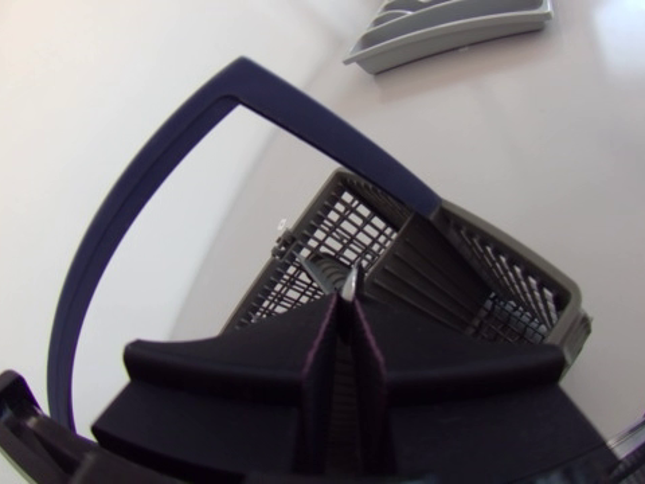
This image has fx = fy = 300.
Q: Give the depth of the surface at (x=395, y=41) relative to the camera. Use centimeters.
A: ~37 cm
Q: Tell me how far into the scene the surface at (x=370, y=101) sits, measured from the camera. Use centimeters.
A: ~44 cm
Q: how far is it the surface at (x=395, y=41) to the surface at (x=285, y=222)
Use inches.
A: ~13 in
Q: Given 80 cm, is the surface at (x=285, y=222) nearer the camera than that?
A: yes
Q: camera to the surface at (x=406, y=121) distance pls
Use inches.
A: ~14 in
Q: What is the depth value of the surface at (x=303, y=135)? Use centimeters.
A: ~8 cm
